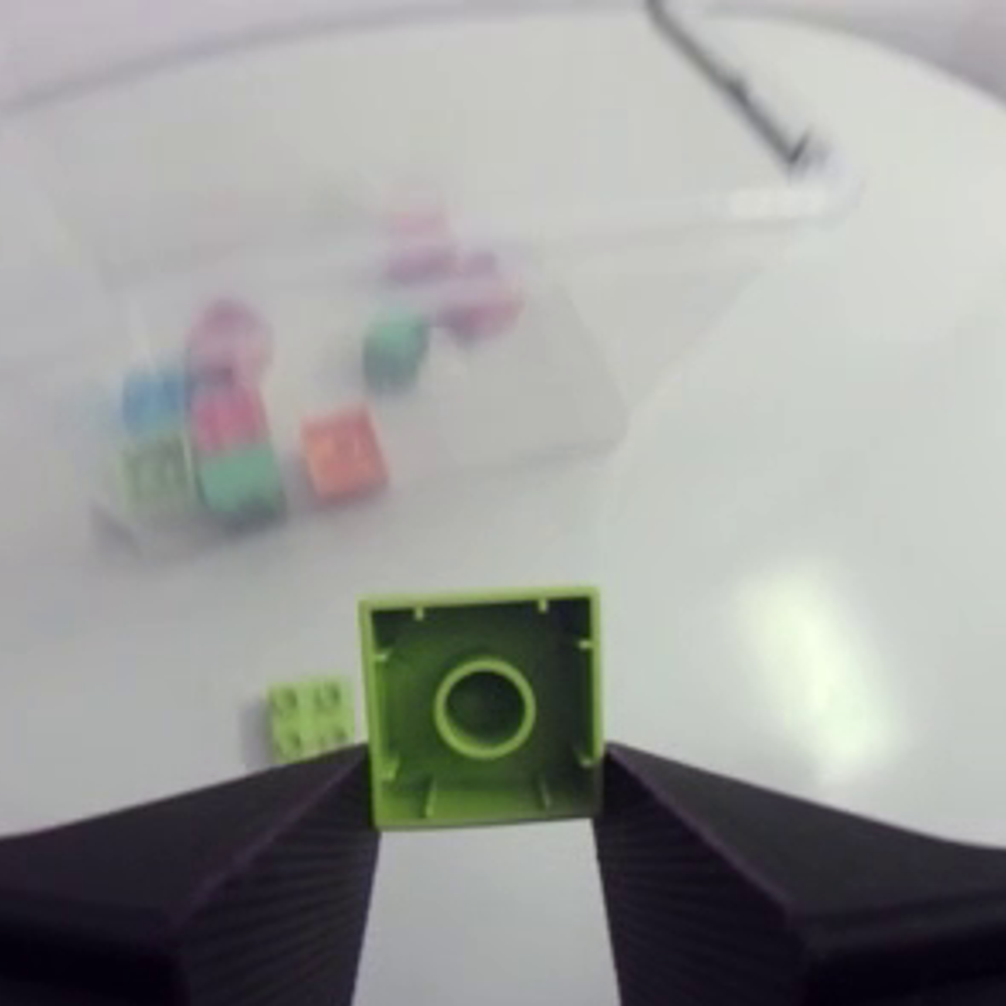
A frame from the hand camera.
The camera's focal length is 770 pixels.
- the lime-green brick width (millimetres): 32
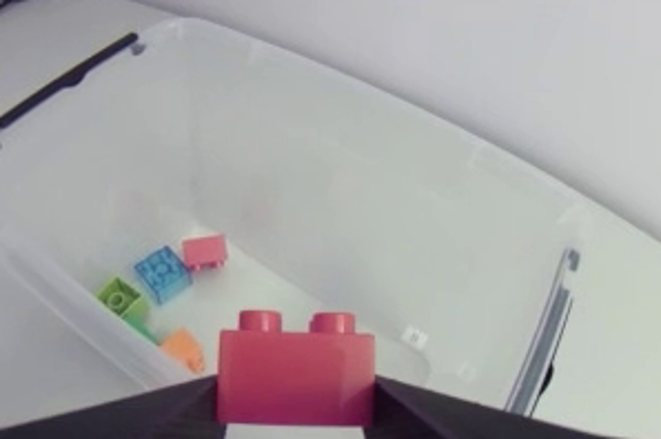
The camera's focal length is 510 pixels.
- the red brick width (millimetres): 18
